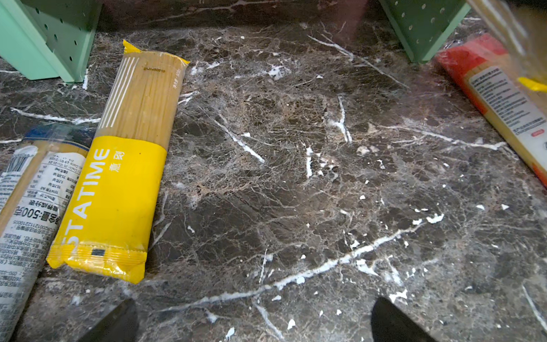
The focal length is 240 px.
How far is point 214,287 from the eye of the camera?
0.723 feet

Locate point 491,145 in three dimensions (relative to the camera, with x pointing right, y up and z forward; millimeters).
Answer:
(274, 29, 330)

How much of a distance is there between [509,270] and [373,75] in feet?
0.86

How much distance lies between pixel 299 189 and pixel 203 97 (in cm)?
17.3

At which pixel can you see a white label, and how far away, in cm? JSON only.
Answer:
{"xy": [7, 235], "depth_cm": 18.7}

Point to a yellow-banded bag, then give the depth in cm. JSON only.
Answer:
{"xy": [118, 190], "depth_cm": 21.9}

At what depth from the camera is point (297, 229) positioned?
9.98 inches

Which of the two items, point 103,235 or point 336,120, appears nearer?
point 103,235

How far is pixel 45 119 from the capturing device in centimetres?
27.7

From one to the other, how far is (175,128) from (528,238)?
0.41 meters

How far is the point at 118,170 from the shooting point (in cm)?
22.7

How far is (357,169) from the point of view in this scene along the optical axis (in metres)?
0.29

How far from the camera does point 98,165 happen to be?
0.22 m

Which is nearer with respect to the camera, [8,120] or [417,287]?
[417,287]

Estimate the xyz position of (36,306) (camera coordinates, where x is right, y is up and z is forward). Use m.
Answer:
(-0.215, -0.115, 0.195)

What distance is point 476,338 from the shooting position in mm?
229

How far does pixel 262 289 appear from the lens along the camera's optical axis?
0.737 ft

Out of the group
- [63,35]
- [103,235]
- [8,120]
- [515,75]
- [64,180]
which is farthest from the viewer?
[515,75]

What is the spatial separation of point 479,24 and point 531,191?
297 mm
